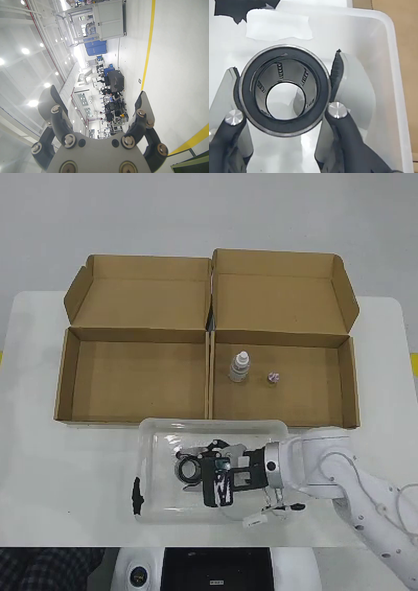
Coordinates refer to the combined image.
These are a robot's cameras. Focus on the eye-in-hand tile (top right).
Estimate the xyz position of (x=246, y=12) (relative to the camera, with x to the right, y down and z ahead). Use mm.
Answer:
(-70, -74, 183)

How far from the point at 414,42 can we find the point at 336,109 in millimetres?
272

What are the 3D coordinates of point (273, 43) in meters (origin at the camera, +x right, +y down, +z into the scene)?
(-0.052, -0.053, 0.236)

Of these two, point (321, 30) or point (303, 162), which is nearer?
point (321, 30)

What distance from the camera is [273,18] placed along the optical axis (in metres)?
0.192

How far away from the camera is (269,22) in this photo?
0.648 feet

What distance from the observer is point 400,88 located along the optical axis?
0.559 feet

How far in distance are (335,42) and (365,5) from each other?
2.89 inches

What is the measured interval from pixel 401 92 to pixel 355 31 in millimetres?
82

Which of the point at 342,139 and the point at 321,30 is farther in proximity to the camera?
the point at 321,30

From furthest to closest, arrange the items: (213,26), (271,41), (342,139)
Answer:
(271,41) → (213,26) → (342,139)

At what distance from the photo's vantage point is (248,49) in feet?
0.821

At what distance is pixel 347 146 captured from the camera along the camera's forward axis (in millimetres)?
79

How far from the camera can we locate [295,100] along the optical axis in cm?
24.6

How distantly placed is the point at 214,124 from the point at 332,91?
2.39 inches

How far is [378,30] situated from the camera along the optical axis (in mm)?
200

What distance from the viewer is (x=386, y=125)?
0.174 m

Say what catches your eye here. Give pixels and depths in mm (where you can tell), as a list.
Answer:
- white sticker [276,24]: 201 mm
- clear bin [395,89]
- black-rimmed linear bearing [285,73]
